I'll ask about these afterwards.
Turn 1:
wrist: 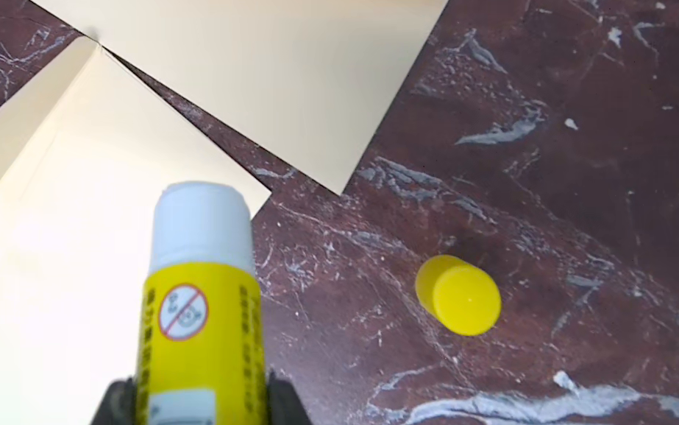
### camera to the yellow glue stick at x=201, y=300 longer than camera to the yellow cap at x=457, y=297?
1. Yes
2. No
2

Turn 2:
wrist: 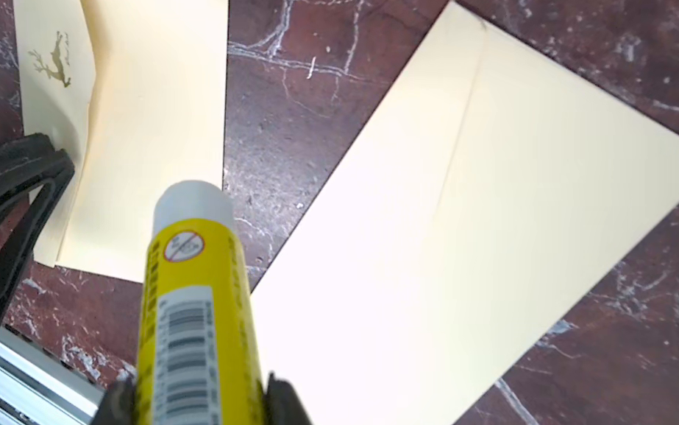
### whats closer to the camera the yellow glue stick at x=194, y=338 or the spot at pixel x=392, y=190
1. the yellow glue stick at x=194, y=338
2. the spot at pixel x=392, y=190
1

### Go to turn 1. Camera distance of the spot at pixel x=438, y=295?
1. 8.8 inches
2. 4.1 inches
1

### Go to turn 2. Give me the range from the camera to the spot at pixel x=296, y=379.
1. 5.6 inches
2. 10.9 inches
2

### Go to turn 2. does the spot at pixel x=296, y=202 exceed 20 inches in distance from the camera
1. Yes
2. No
2

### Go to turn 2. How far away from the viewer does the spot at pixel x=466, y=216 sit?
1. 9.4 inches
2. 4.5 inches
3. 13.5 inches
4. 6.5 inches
1

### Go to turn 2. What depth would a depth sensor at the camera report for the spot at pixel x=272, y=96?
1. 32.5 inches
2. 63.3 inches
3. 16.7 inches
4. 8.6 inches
4

